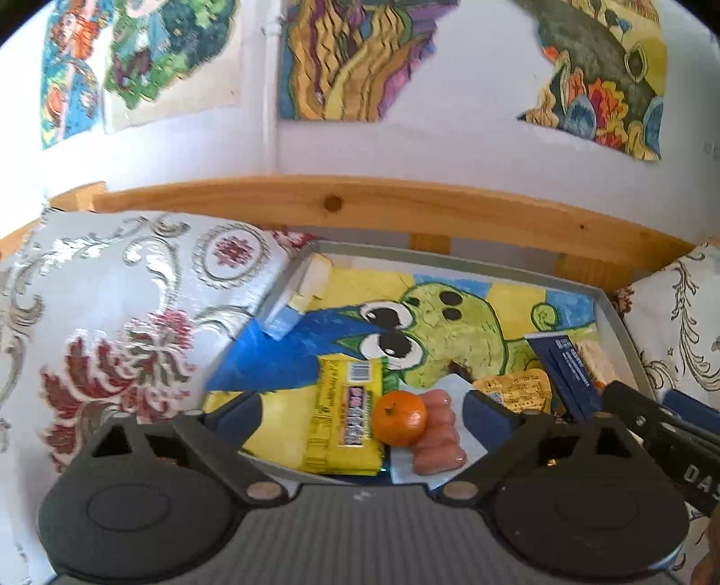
[request] Say someone nudges the floral-patterned cloth at (121, 311) straight away from the middle of the picture. Would it slide right or left?
[reply] left
[request] If this photo were printed on thin paper and viewed from the printed side, on which side would the floral-patterned cloth at (121, 311) be: right or left?
[reply] left
